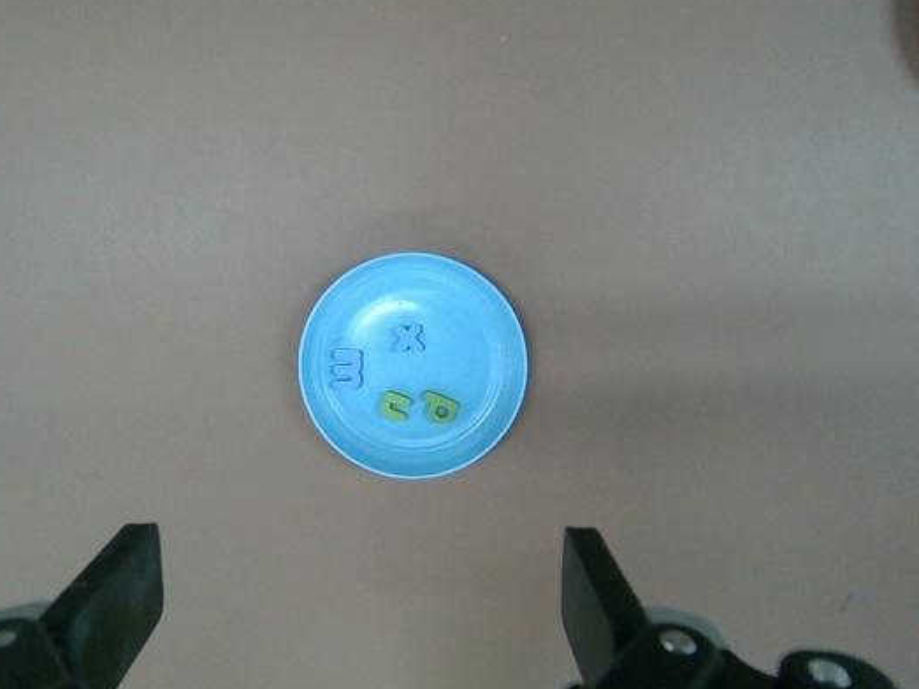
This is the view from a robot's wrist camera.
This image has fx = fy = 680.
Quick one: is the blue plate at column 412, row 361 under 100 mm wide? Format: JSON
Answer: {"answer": false}
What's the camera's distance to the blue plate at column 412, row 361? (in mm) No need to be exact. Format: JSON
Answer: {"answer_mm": 615}
